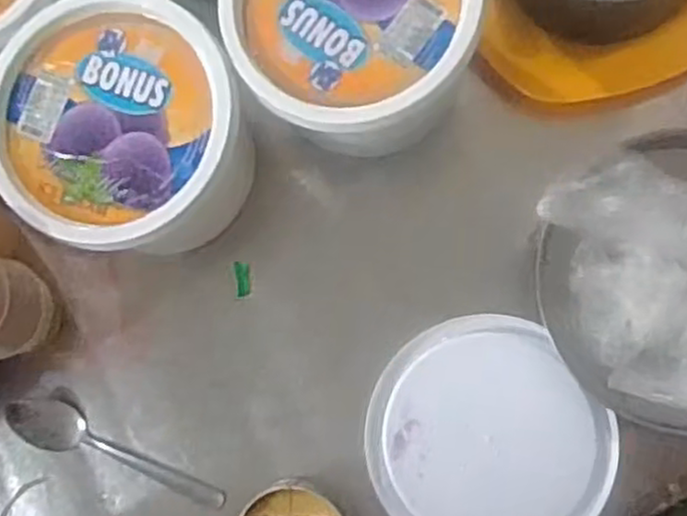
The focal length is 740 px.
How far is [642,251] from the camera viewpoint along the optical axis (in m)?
0.497

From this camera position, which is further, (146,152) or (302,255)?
(302,255)

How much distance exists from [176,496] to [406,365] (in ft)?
0.664

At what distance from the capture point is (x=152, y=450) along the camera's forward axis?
0.568 meters

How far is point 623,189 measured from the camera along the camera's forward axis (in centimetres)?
49.4

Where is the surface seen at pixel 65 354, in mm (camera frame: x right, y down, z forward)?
(-222, 78, 597)

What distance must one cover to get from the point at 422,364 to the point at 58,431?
29.1 cm

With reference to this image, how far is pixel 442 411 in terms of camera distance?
538 millimetres

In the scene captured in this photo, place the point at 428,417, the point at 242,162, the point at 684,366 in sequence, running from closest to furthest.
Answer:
the point at 684,366 → the point at 428,417 → the point at 242,162

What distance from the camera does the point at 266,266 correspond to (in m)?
0.589

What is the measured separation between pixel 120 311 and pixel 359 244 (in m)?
0.199

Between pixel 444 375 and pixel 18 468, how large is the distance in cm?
34.3

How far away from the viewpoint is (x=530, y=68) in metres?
0.567

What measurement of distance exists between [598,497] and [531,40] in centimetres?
34.0

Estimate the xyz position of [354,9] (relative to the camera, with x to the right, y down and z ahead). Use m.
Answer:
(0.008, -0.163, 0.502)

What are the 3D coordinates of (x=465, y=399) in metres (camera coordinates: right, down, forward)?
(0.089, 0.104, 0.538)

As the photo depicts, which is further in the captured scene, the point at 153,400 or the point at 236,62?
the point at 153,400

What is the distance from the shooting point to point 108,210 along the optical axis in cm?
50.6

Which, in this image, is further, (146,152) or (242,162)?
(242,162)

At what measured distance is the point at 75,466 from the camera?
0.579 m

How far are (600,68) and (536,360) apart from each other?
22.6 centimetres

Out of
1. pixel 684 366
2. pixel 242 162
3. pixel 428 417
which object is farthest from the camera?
pixel 242 162

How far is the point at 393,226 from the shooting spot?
1.932ft
